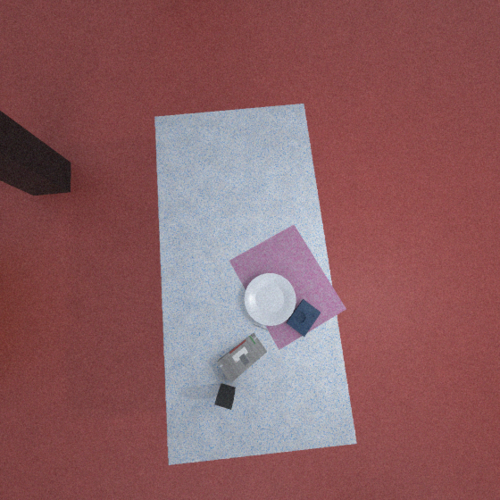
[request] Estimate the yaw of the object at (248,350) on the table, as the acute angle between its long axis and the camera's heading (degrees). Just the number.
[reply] 53
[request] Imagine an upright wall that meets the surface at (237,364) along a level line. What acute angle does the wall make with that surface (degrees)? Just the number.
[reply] 77
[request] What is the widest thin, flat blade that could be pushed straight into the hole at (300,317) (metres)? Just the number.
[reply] 0.035
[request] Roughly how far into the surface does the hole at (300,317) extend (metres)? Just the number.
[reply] 0.008
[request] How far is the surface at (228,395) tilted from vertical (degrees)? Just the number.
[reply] 1
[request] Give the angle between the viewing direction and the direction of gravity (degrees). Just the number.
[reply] 10
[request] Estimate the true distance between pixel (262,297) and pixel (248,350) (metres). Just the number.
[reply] 0.168
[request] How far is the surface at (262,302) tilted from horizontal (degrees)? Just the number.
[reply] 0
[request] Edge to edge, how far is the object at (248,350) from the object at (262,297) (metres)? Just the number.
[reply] 0.040
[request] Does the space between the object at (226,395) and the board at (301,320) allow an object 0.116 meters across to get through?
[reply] yes
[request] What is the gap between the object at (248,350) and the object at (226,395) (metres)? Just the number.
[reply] 0.018
